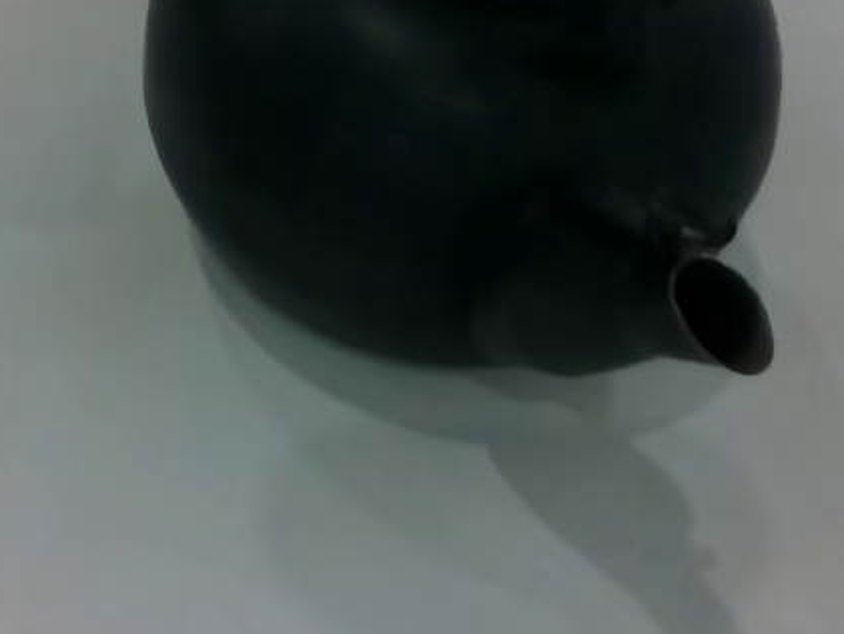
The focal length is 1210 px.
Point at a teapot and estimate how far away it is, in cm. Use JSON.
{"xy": [464, 73], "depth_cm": 20.3}
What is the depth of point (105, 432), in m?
0.237
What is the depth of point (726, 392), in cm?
27.0
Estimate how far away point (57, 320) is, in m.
0.253
